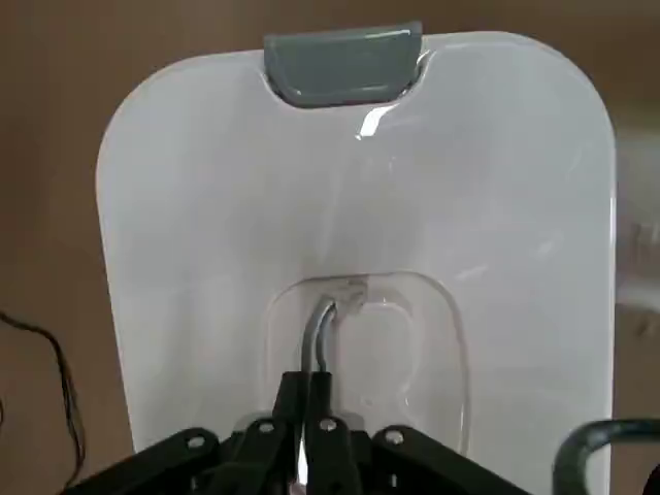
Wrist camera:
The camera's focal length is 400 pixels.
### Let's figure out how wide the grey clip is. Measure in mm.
Maybe 26 mm.

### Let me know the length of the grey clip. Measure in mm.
Roughly 57 mm.

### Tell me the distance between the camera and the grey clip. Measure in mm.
About 150 mm.

